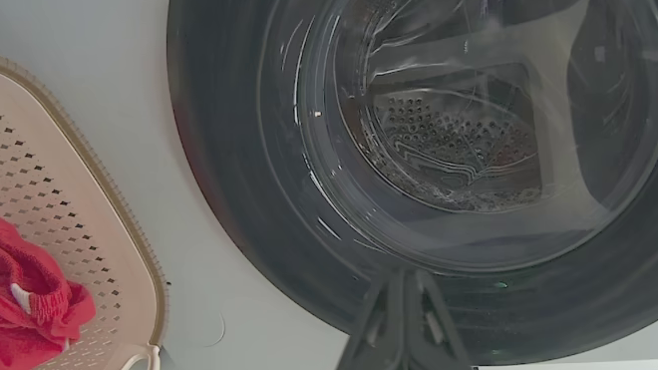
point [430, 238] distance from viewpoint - 45.0 cm
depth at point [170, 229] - 49.8 cm
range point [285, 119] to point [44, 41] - 20.3 cm
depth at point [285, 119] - 40.4 cm
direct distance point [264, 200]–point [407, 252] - 13.5 cm
